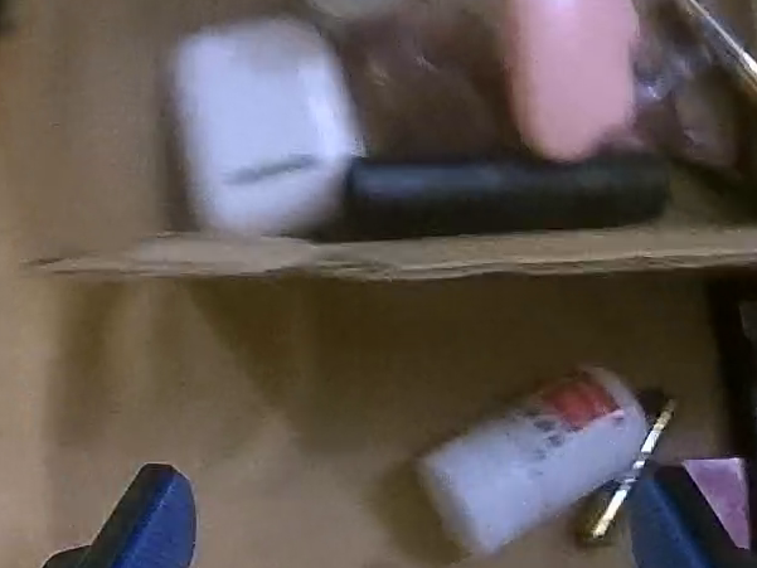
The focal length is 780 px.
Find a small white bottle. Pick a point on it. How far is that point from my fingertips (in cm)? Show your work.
Where the fingertips would meet: at (413, 470), depth ≈ 13.1 cm
Small white bottle: at (530, 459), depth ≈ 16.1 cm
Ahead = object depth - fingertip depth = 16.1 - 13.1 = 3.0 cm
Right of the fingertips ≈ 2.5 cm
Down from the fingertips ≈ 0.6 cm
Distance = sqrt(ahead^2 + right^2 + down^2) = sqrt(3.0^2 + 2.5^2 + 0.6^2) = 4.0 cm
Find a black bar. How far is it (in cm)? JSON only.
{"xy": [505, 193], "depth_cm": 18.1}
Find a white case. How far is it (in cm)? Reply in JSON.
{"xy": [260, 117], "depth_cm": 18.1}
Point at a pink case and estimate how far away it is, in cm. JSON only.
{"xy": [568, 42], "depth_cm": 17.4}
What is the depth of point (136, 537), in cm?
9.8
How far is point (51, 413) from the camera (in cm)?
17.1
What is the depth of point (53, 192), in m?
0.100
